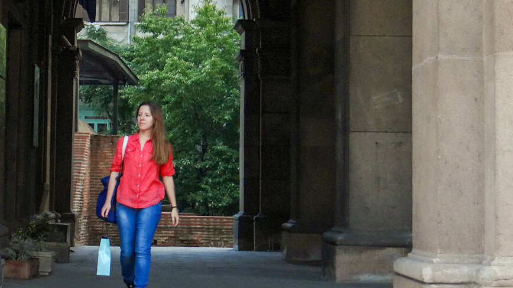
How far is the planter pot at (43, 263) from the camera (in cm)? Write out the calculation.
Edges: (43, 250), (43, 276)
True size ≈ 28.1 cm
Size in pixels = 276 − 250 = 26 px
Focal length ≈ 1080 px
Distance from the camera = focal length × true size / size in pixels = 1080 × 28.1 / 26 = 1167.2 cm
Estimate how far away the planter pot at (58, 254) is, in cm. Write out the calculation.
Edges: (44, 248), (70, 248)
True size ≈ 35.7 cm
Size in pixels = 70 − 44 = 26 px
Distance from the camera = focal length × true size / size in pixels = 1080 × 35.7 / 26 = 1482.9 cm
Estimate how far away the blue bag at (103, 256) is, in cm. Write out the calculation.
Edges: (105, 236), (103, 276)
True size ≈ 30.6 cm
Size in pixels = √((105 − 103)² + (276 − 236)²) = 40 px
Distance from the camera = focal length × true size / size in pixels = 1080 × 30.6 / 40 = 826.2 cm
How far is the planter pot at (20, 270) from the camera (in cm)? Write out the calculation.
Edges: (2, 270), (38, 268)
True size ≈ 37.4 cm
Size in pixels = √((38 − 2)² + (270 − 268)²) = 36 px
Distance from the camera = focal length × true size / size in pixels = 1080 × 37.4 / 36 = 1122.0 cm
